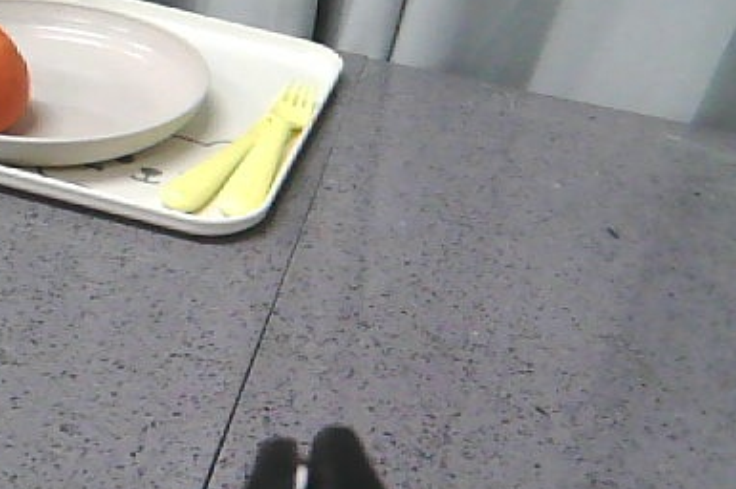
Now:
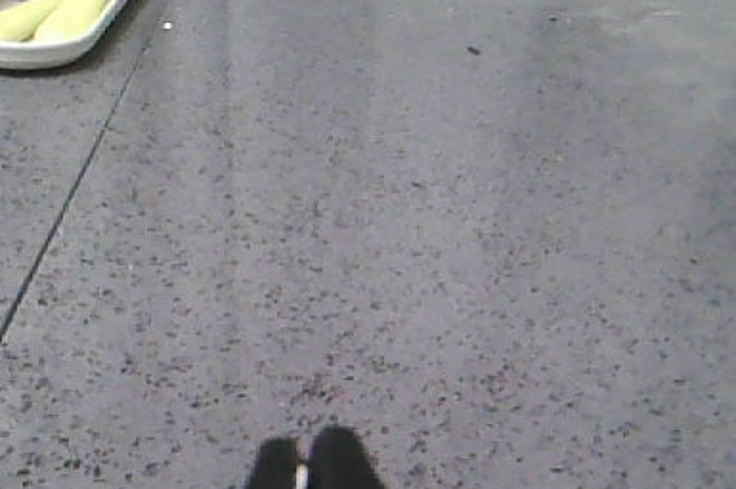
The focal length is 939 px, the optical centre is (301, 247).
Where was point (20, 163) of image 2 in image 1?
[199, 351]
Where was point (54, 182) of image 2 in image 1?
[226, 377]
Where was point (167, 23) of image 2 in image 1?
[330, 179]
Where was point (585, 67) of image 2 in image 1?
[720, 264]
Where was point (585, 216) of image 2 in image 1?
[693, 466]
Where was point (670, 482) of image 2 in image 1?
out of view
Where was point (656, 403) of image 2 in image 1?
out of view
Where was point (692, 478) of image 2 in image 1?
out of view
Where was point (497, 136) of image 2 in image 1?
[622, 352]
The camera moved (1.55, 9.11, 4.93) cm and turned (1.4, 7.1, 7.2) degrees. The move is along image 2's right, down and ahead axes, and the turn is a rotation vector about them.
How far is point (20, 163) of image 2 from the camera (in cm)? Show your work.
In image 1: (199, 351)
Lens distortion: small
With the camera's turn undone = (199, 351) rotated by (-1.4, -7.1, -7.2) degrees = (95, 396)
Shift in y = 396 − 163 = 233 px
Pixels from centre = 396 − 247 = 149 px
Depth = (focal length × move down − pixels from centre × move ahead) / shift = (939 × 9.11 − 149 × 4.93) / 233 = (8554.29 − 734.57) / 233 = 7819.72 / 233 = 33.6 cm
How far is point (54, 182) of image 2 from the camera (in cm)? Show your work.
In image 1: (226, 377)
Lens distortion: small
With the camera's turn undone = (226, 377) rotated by (-1.4, -7.1, -7.2) degrees = (126, 419)
Shift in y = 419 − 182 = 237 px
Pixels from centre = 419 − 247 = 172 px
Depth = (focal length × move down − pixels from centre × move ahead) / shift = (939 × 9.11 − 172 × 4.93) / 237 = (8554.29 − 847.96) / 237 = 7706.33 / 237 = 32.5 cm
